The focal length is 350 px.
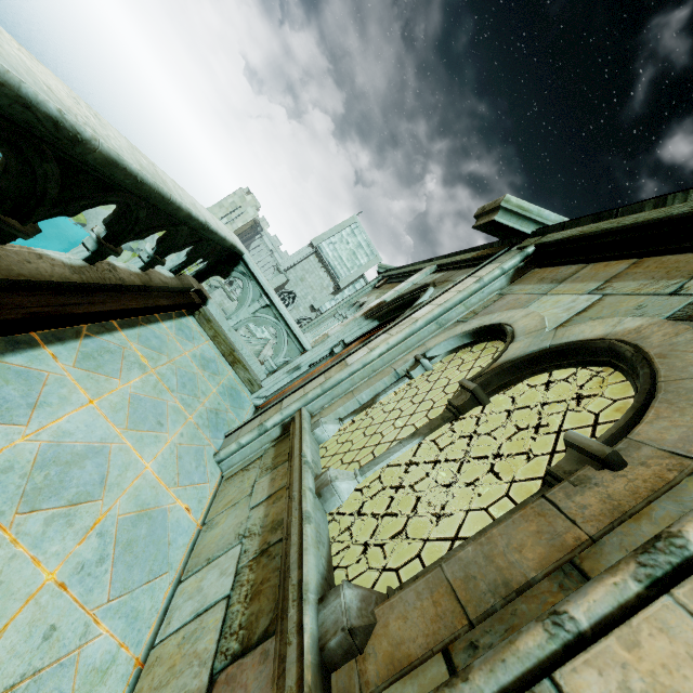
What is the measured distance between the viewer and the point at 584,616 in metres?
0.73

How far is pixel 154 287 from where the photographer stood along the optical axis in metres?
3.99

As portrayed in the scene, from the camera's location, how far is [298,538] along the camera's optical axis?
1631 millimetres

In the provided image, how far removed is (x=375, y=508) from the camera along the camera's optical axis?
10.9 m

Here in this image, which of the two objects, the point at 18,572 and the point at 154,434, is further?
the point at 154,434

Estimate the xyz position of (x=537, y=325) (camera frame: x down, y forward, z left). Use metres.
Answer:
(-0.15, 2.39, -1.32)

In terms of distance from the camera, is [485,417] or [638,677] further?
[485,417]

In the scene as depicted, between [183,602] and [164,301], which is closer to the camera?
[183,602]

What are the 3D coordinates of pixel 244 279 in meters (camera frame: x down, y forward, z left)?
(-1.13, 5.90, 1.74)

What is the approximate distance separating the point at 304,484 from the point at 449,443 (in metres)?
0.92

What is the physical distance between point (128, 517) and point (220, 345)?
12.5ft

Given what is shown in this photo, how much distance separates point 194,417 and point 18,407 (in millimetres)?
1783

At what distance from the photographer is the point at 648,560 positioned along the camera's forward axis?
0.75 m

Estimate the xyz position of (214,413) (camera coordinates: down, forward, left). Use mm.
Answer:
(800, 4164, 1581)

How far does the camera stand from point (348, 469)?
10656 millimetres

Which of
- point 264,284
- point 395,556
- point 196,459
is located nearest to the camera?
point 196,459

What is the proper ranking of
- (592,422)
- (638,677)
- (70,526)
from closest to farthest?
(638,677), (70,526), (592,422)

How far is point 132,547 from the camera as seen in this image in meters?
2.05

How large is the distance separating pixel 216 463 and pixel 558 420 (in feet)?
35.2

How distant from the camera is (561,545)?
3.47 feet

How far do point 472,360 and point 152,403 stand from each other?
286cm

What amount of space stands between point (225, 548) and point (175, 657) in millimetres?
616

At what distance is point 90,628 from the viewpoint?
159 centimetres
